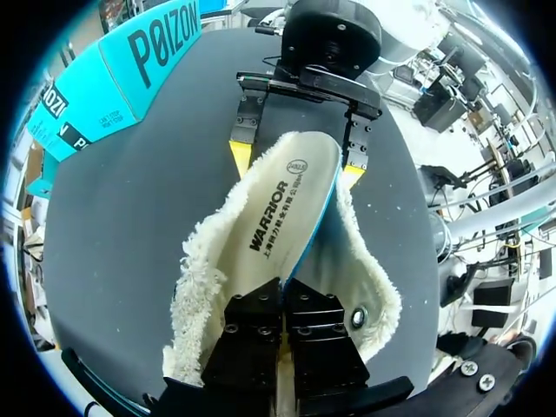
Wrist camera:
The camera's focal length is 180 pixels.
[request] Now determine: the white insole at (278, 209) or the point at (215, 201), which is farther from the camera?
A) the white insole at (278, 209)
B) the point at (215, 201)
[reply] B
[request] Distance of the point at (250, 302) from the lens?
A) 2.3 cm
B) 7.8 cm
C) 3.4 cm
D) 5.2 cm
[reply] B
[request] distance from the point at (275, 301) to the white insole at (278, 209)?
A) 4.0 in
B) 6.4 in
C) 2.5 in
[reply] C
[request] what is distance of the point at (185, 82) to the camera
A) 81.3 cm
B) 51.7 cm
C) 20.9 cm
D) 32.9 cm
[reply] C
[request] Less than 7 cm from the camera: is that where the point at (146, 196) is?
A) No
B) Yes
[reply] A
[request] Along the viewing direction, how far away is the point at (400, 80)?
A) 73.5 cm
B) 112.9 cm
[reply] B
